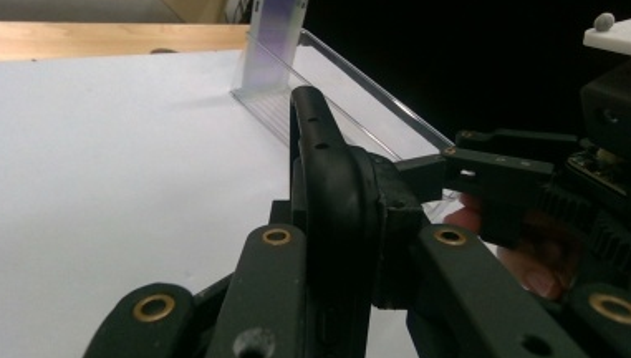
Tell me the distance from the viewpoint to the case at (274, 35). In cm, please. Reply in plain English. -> Relative to the camera, the case at (274, 35) sits at a depth of 38.0 cm.
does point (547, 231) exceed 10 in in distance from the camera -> No.
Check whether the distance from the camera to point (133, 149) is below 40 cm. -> Yes.
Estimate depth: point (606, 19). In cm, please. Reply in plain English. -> Point (606, 19) lies at roughly 12.4 cm from the camera.
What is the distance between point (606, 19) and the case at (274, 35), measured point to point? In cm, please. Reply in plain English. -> Taking depth into account, point (606, 19) and the case at (274, 35) are 30.9 cm apart.
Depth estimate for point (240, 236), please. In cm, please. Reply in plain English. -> In this image, the depth of point (240, 236) is roughly 27.2 cm.
